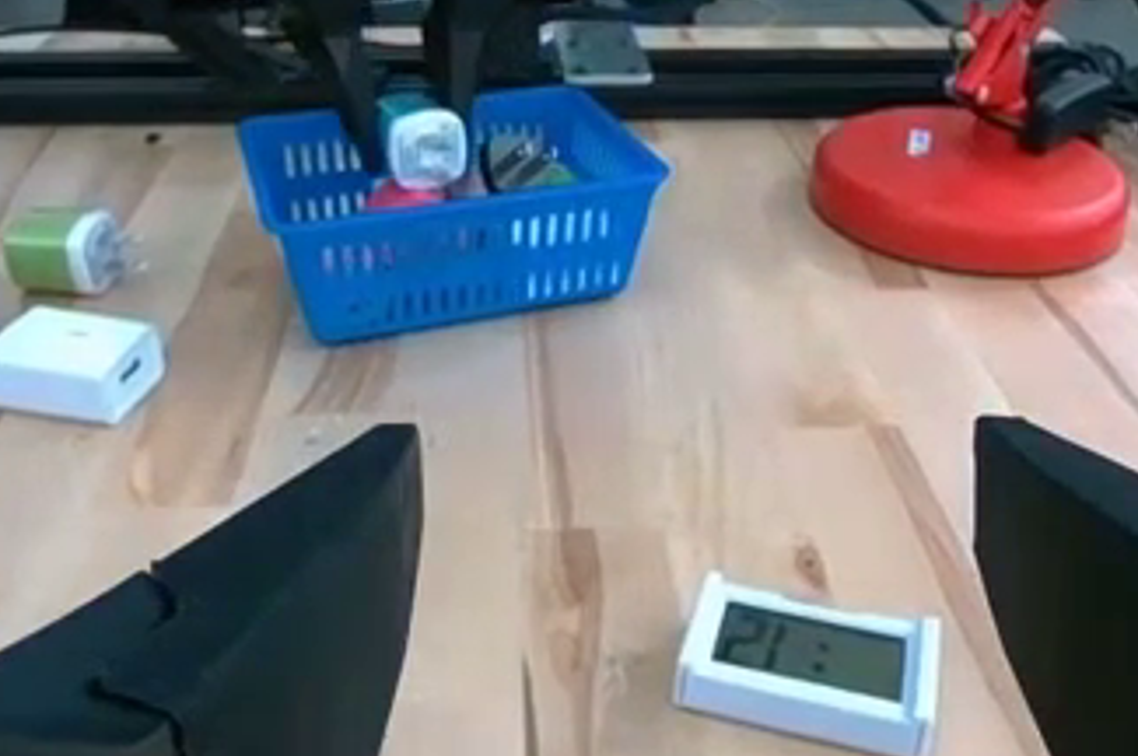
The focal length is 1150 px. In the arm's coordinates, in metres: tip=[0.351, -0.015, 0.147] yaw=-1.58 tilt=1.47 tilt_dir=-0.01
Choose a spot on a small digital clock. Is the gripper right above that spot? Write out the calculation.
Small digital clock: at (810, 670)
Going straight down, the gripper lands: below the picture
Offset right in the picture ≈ 0.037 m
Offset up in the picture ≈ 0.120 m
Picture right, in the arm's axes = (cos(yaw), sin(yaw)) = (cos(-1.58), sin(-1.58)) = (-0.009, -1.000)
Picture up, in the arm's axes = (-sin(yaw), cos(yaw)) = (1.000, -0.009)
Move = offset right * picture right + offset up * picture up = 0.037 * (-0.009, -1.000) + 0.120 * (1.000, -0.009) = (0.120, -0.038) m
Goal = tip + move = (0.351, -0.015) + (0.120, -0.038) = (0.471, -0.053) m
Length of the move = sqrt(0.120^2 + (-0.038)^2) = 0.126 m
Lined up (within 0.02 m)? 0.126 >= 0.02, so no
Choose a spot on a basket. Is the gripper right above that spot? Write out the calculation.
Basket: at (505, 250)
Going straight down, the gripper lands: below the picture
Offset right in the picture ≈ -0.051 m
Offset up in the picture ≈ 0.302 m
Picture right, in the arm's axes = (cos(yaw), sin(yaw)) = (cos(-1.58), sin(-1.58)) = (-0.009, -1.000)
Picture up, in the arm's axes = (-sin(yaw), cos(yaw)) = (1.000, -0.009)
Move = offset right * picture right + offset up * picture up = -0.051 * (-0.009, -1.000) + 0.302 * (1.000, -0.009) = (0.302, 0.048) m
Goal = tip + move = (0.351, -0.015) + (0.302, 0.048) = (0.653, 0.033) m
Length of the move = sqrt(0.302^2 + 0.048^2) = 0.306 m
Lined up (within 0.02 m)? 0.306 >= 0.02, so no
